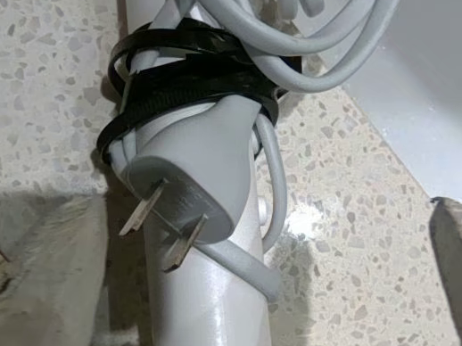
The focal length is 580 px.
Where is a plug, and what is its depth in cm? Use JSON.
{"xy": [187, 169], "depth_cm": 14.4}
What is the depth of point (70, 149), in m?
0.20
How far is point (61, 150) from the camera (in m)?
0.20
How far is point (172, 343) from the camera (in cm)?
17.0
